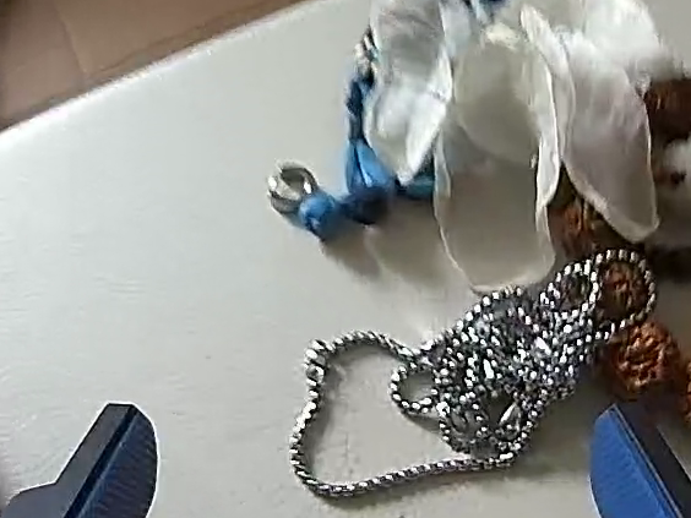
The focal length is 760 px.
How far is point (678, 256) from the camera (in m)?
0.18
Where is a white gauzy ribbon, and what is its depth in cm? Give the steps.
Pixel: (509, 102)
Endpoints: (368, 139), (648, 132)
Size in the image = sqrt((648 - 368)^2 + (139 - 132)^2) = 280 px
Physical size ≈ 7.1 cm
Distance = focal length * physical size / size in the image = 760 * 7.1 / 280 = 19.3 cm
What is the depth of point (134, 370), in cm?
17.6
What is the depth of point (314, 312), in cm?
18.5
